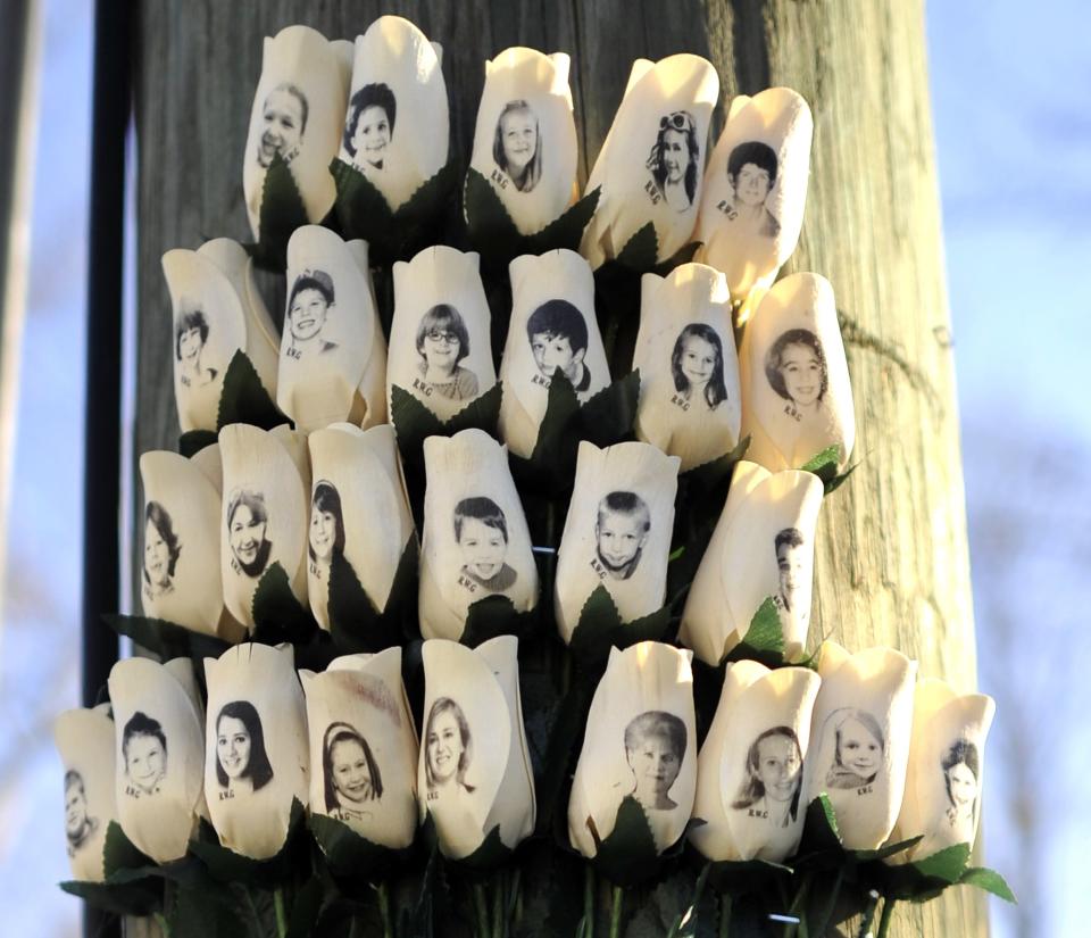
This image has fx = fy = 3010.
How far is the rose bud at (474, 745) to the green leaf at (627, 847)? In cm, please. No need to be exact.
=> 5 cm
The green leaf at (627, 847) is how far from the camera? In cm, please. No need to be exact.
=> 74 cm
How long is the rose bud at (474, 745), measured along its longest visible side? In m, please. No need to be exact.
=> 0.05 m
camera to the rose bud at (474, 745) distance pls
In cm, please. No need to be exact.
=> 74 cm
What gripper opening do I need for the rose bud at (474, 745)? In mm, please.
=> 25 mm
